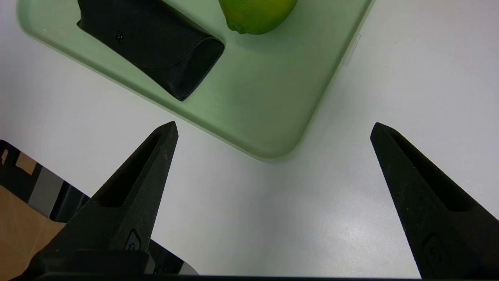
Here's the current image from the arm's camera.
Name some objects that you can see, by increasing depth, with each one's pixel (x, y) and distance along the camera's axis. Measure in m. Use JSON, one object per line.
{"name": "green lime", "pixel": [255, 17], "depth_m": 0.199}
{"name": "black leather glasses case", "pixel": [168, 47], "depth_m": 0.231}
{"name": "green tray", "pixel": [262, 95], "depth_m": 0.246}

